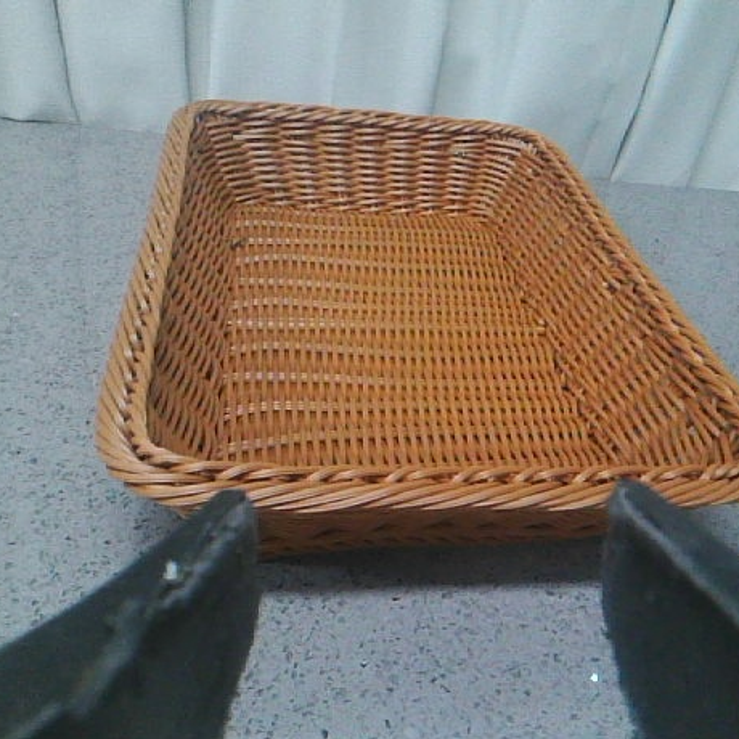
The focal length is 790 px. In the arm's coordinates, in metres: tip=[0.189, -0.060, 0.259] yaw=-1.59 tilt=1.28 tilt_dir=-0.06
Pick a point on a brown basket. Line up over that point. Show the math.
Brown basket: at (445, 484)
Spot straight below the gripper: below the picture
Offset right in the picture ≈ 0.024 m
Offset up in the picture ≈ 0.105 m
Picture right, in the arm's axes = (cos(yaw), sin(yaw)) = (cos(-1.59), sin(-1.59)) = (-0.019, -1.000)
Picture up, in the arm's axes = (-sin(yaw), cos(yaw)) = (1.000, -0.019)
Move = offset right × picture right + offset up × picture up = 0.024 × (-0.019, -1.000) + 0.105 × (1.000, -0.019) = (0.105, -0.026) m
Target = tip + move = (0.189, -0.060) + (0.105, -0.026) = (0.294, -0.086) m
Length of the move = √(0.105² + (-0.026)²) = 0.108 m
Lined up to begin with (within 0.02 m)? 0.108 ≥ 0.02, so no
